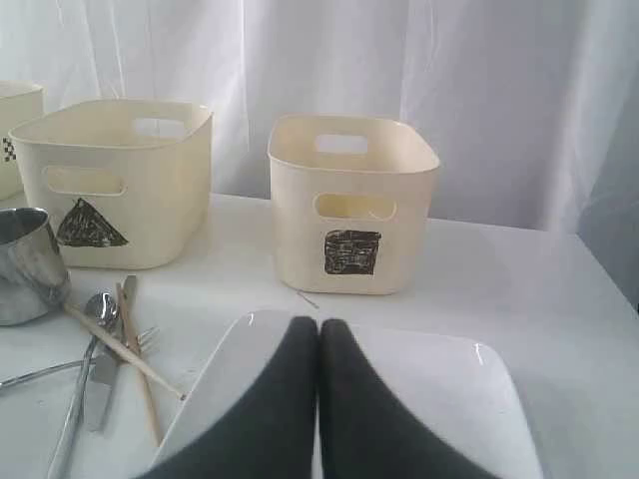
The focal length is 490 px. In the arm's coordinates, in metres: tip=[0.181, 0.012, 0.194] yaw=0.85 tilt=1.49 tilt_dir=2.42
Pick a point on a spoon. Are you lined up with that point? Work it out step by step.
Spoon: at (101, 308)
Spot straight below the gripper: below the picture
Error right in the picture ≈ -0.208 m
Error up in the picture ≈ 0.316 m
Picture right, in the arm's axes = (cos(yaw), sin(yaw)) = (cos(0.85), sin(0.85)) = (0.660, 0.751)
Picture up, in the arm's axes = (-sin(yaw), cos(yaw)) = (-0.751, 0.660)
Move = error right × picture right + error up × picture up = -0.208 × (0.660, 0.751) + 0.316 × (-0.751, 0.660) = (-0.375, 0.052) m
New position = tip + move = (0.181, 0.012) + (-0.375, 0.052) = (-0.194, 0.064) m
Distance to move = √((-0.375)² + 0.052²) = 0.379 m
Lined up (within 0.02 m)? 0.379 ≥ 0.02, so no
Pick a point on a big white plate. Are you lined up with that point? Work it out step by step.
Big white plate: at (453, 381)
Spot straight below the gripper: below the picture
Error right in the picture ≈ 0.122 m
Error up in the picture ≈ 0.225 m
Picture right, in the arm's axes = (cos(yaw), sin(yaw)) = (cos(0.85), sin(0.85)) = (0.660, 0.751)
Picture up, in the arm's axes = (-sin(yaw), cos(yaw)) = (-0.751, 0.660)
Move = error right × picture right + error up × picture up = 0.122 × (0.660, 0.751) + 0.225 × (-0.751, 0.660) = (-0.088, 0.240) m
New position = tip + move = (0.181, 0.012) + (-0.088, 0.240) = (0.093, 0.252) m
Distance to move = √((-0.088)² + 0.240²) = 0.256 m
Lined up (within 0.02 m)? 0.256 ≥ 0.02, so no
